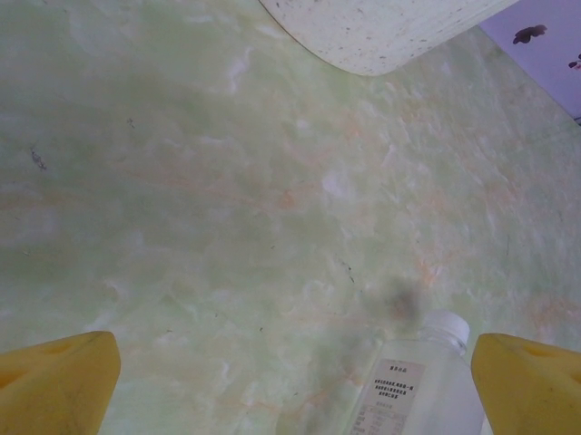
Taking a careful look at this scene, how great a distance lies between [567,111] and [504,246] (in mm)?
493

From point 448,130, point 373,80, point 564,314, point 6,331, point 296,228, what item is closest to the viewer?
point 6,331

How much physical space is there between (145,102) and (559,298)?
0.52m

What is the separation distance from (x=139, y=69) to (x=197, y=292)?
0.12 meters

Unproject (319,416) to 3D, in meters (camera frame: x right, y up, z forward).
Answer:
(0.017, -0.118, 0.209)

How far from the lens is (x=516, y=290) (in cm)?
38.6

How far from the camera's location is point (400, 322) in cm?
26.7

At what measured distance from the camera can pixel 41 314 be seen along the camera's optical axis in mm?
143

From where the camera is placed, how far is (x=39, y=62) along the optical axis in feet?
0.53

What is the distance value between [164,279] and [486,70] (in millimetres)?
484

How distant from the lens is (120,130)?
6.93 inches

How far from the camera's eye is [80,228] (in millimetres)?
157

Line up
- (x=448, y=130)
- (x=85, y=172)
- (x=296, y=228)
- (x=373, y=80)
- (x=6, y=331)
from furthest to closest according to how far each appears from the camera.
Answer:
(x=448, y=130) > (x=373, y=80) > (x=296, y=228) > (x=85, y=172) > (x=6, y=331)

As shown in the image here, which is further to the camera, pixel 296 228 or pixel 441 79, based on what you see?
pixel 441 79

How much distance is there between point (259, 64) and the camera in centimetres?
23.7

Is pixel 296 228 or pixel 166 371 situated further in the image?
pixel 296 228

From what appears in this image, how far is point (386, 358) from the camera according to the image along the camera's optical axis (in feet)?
0.74

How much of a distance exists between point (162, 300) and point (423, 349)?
0.508 ft

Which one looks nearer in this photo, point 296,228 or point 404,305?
point 296,228

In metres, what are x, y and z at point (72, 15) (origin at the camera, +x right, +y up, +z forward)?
(-0.107, 0.099, 0.174)

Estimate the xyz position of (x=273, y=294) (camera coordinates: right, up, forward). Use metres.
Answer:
(-0.010, -0.045, 0.208)

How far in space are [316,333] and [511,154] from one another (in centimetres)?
38.7

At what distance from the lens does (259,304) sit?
201mm
